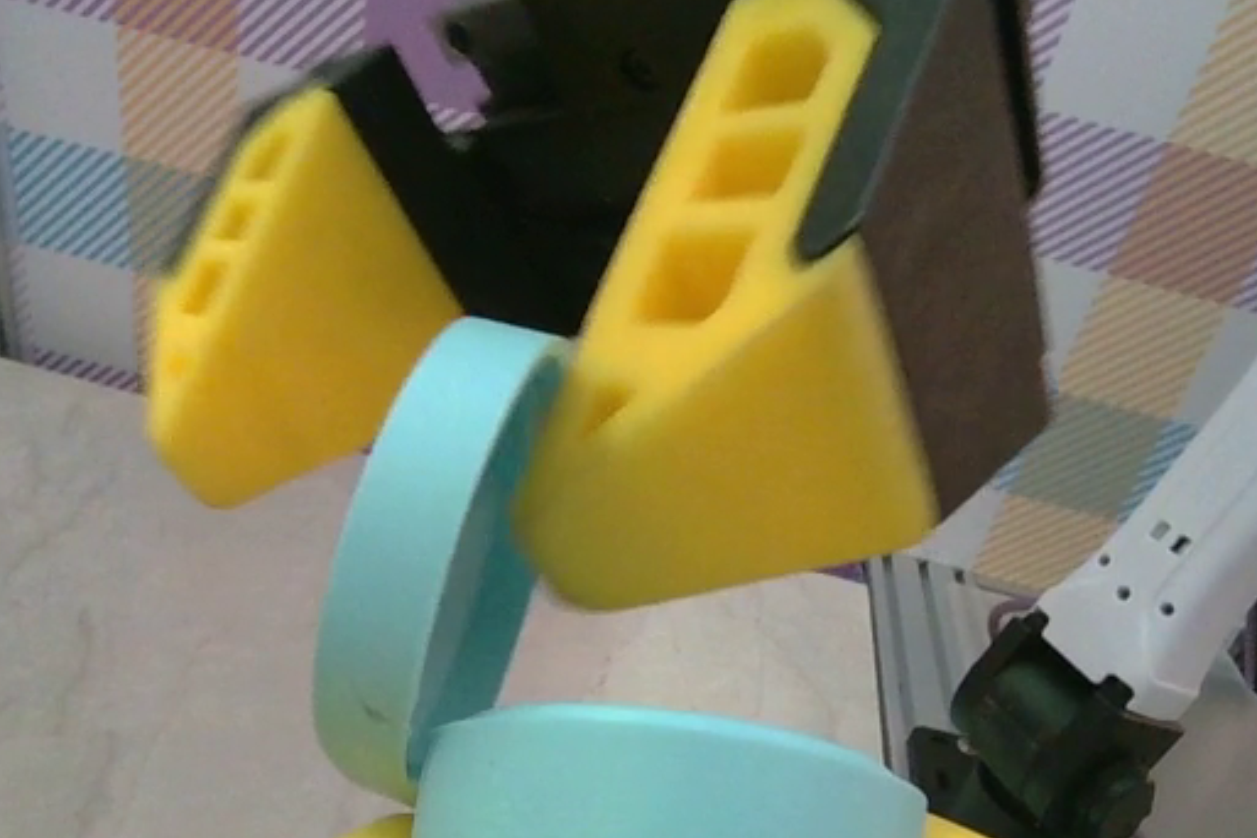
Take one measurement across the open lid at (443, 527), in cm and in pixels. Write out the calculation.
True size ≈ 4.2 cm
Endpoints: (382, 793), (491, 323)
Apparent size = sqrt((491 - 382)^2 + (793 - 323)^2) = 482 px
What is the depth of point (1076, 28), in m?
0.585
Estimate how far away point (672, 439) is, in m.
0.083
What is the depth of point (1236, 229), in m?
0.628
